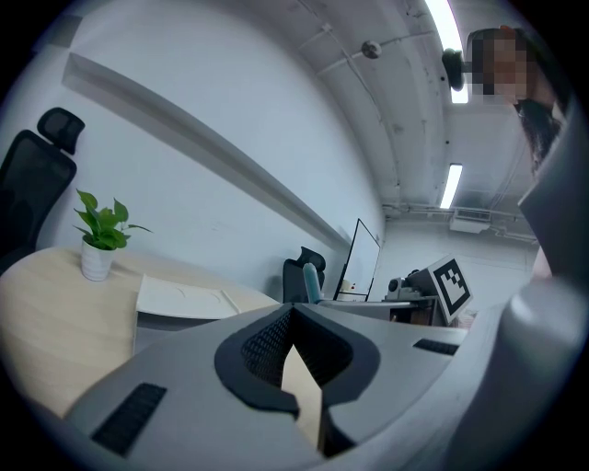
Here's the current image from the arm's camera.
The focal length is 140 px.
**Question:** Quick one: depth of the surface at 376,149? (Unit: centimetres)
**Answer:** 202.3

**Question:** So how far away from us is the surface at 220,116 in this picture? (Unit: centimetres)
**Answer:** 60.6

**Question:** how far apart the surface at 338,279 and the surface at 376,149
(Unit: centimetres)
**Answer:** 232.9

**Question:** Which object lies further away from the lens, the surface at 338,279 or the surface at 298,213?
**Answer:** surface at 338,279

**Question:** Which is more close to camera, the surface at 271,236 or the surface at 352,343?
**Answer:** surface at 352,343

**Question:** Find the distance between the surface at 297,125 and the camera. (Unit: centimetres)
**Answer:** 103.1

